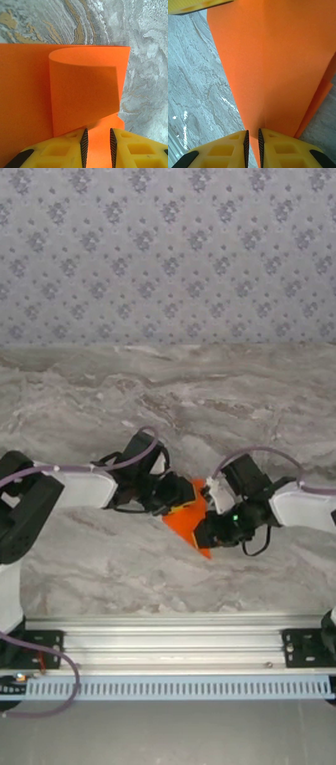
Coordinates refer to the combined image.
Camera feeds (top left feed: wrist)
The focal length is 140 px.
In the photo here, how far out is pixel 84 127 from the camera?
0.09m

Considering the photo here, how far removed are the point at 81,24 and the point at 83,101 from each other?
0.132ft

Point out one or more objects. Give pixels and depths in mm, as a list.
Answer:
- table (158, 70): 154 mm

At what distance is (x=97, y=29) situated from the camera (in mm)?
76

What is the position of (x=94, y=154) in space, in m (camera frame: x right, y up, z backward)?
(0.008, -0.055, -0.106)

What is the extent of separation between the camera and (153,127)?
21.3cm

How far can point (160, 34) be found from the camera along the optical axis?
0.13m

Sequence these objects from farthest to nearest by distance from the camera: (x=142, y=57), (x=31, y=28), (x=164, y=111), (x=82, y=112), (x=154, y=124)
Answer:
(x=164, y=111)
(x=154, y=124)
(x=142, y=57)
(x=82, y=112)
(x=31, y=28)

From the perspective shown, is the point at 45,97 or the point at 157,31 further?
the point at 157,31

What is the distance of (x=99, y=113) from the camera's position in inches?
3.48

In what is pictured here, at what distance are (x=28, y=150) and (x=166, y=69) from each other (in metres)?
0.18

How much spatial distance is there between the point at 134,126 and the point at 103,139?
0.06 meters

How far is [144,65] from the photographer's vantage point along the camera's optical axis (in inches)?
5.02

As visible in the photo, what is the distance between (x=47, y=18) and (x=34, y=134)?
5.2 centimetres

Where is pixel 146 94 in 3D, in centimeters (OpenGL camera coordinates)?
(7.2, -1.2, -15.2)

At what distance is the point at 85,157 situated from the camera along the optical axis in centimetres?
8.5

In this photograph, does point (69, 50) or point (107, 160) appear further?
point (107, 160)

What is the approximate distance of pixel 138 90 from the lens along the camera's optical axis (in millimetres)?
134
